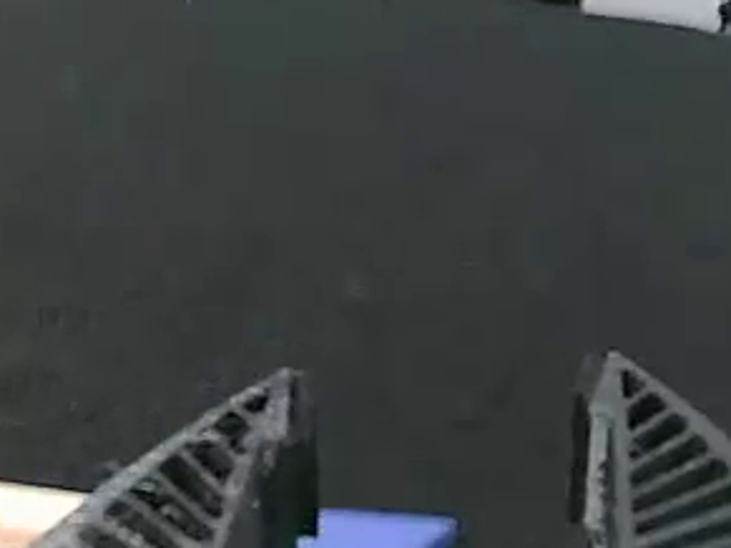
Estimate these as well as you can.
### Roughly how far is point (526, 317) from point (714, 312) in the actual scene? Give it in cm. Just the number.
5.3

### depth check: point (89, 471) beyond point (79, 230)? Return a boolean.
false

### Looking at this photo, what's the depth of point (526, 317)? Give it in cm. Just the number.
29.7

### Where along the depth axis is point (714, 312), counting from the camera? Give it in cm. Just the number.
30.7

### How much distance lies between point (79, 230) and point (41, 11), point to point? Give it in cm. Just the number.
11.3

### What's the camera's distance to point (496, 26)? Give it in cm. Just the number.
40.5

